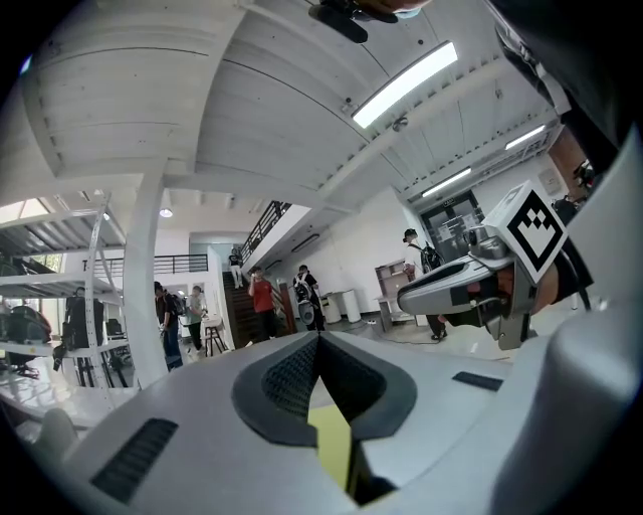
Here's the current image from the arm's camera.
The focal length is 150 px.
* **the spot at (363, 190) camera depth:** 2.9 meters.
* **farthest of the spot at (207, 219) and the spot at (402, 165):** The spot at (207, 219).
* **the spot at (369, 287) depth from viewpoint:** 3.4 meters.
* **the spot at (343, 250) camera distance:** 3.8 meters.
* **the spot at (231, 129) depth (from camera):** 1.1 meters.
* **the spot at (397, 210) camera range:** 2.8 meters.
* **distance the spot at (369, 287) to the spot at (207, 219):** 7.0 meters.
